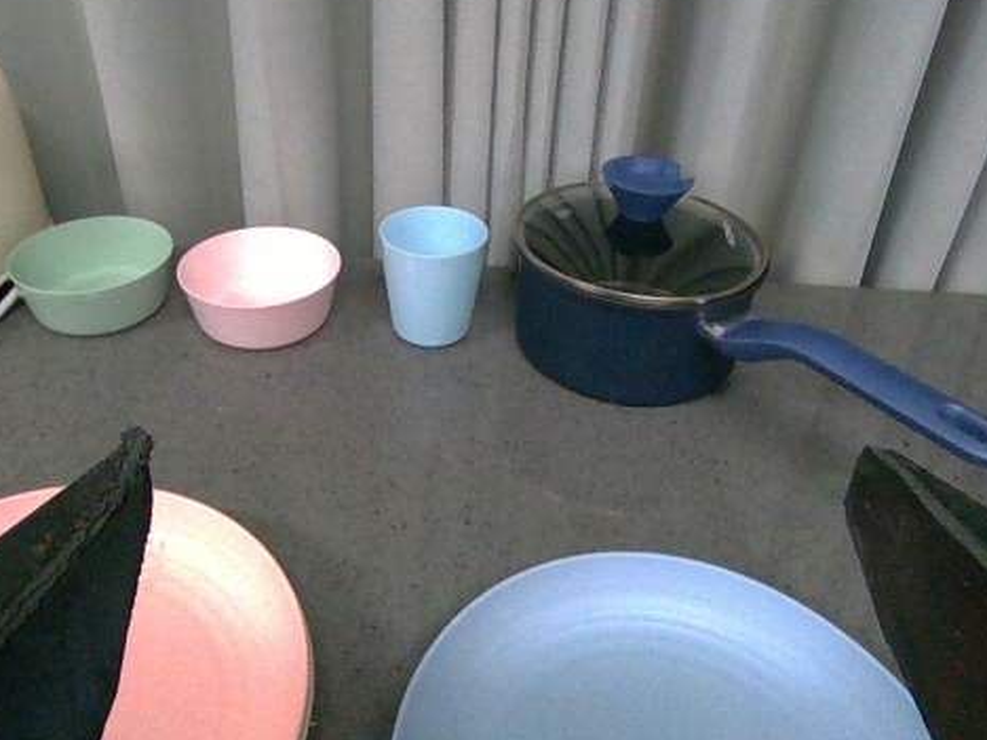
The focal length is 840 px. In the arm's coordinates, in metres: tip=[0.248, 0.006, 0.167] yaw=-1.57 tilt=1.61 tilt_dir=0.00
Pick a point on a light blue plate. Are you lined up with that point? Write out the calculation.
Light blue plate: pixel (667, 675)
Where the gripper would land if it went straight down: below the image
Gap right in the image ≈ 0.096 m
Gap up in the image ≈ 0.171 m
Image right, in the arm's axes = (cos(yaw), sin(yaw)) = (cos(-1.57), sin(-1.57)) = (0.001, -1.000)
Image up, in the arm's axes = (-sin(yaw), cos(yaw)) = (1.000, 0.001)
Move = gap right * image right + gap up * image up = 0.096 * (0.001, -1.000) + 0.171 * (1.000, 0.001) = (0.171, -0.096) m
Target = tip + move = (0.248, 0.006) + (0.171, -0.096) = (0.419, -0.090) m
Length of the move = sqrt(0.171^2 + (-0.096)^2) = 0.196 m
Lined up (within 0.02 m)? 0.196 >= 0.02, so no
